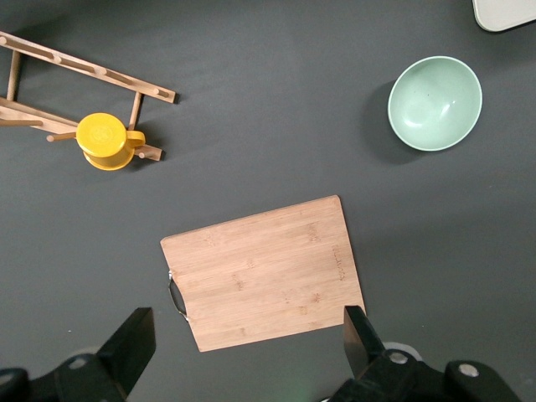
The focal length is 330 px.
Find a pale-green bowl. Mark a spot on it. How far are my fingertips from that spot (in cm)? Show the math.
Where the fingertips would meet: at (250, 327), depth ≈ 16.4 cm
Pale-green bowl: at (434, 106), depth ≈ 51.5 cm
Ahead = object depth - fingertip depth = 51.5 - 16.4 = 35.1 cm
Right of the fingertips ≈ 27.2 cm
Down from the fingertips ≈ -21.8 cm
Distance = √(ahead² + right² + down²) = √(35.1² + 27.2² + (-21.8)²) = 49.5 cm
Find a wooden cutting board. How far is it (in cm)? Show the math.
Pixel: (272, 274)
Edge pixels: (182, 297), (352, 256)
Apparent size = √((352 - 182)² + (297 - 256)²) = 175 px
True size ≈ 32.4 cm
Depth = focal length × true size / apparent size = 330 × 32.4 / 175 = 61.1 cm
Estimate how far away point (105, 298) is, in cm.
63.6
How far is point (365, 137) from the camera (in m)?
0.542
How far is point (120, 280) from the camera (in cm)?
62.6
